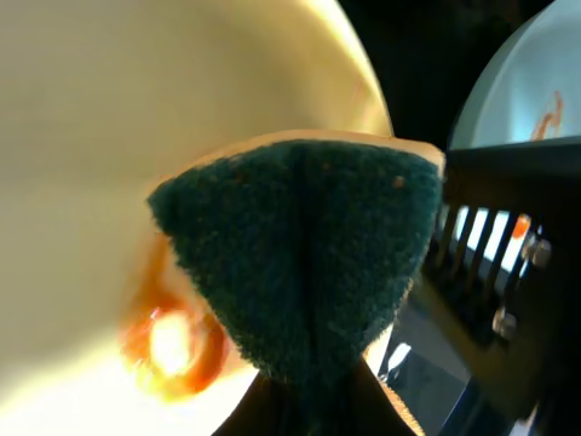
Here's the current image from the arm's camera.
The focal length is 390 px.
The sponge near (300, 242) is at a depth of 2.7 in.
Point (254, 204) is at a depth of 2.7 in.
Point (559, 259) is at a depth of 2.9 in.
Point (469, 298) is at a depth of 4.0 in.
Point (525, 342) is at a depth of 3.3 in.
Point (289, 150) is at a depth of 2.7 in.
